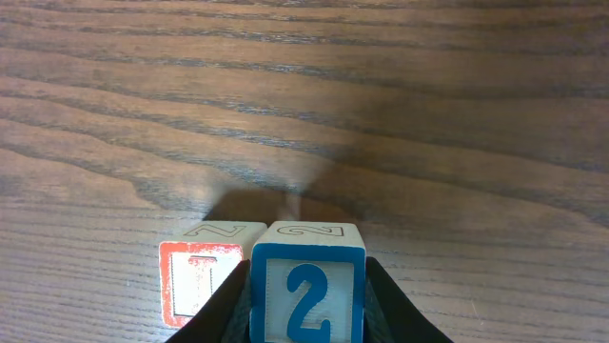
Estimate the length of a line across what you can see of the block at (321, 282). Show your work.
Real size ≈ 2.9 cm
Edge pixels: (251, 282), (363, 282)
Size in the image = 363 − 251 = 112 px
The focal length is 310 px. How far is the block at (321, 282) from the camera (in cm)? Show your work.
Distance = focal length × real size / size in the image = 310 × 2.9 / 112 = 8.0 cm
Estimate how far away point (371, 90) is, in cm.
11.8
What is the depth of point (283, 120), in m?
0.124
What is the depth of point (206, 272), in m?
0.100
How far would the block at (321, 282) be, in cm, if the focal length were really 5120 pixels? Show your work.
Distance = focal length × real size / size in the image = 5120 × 2.9 / 112 = 132.6 cm
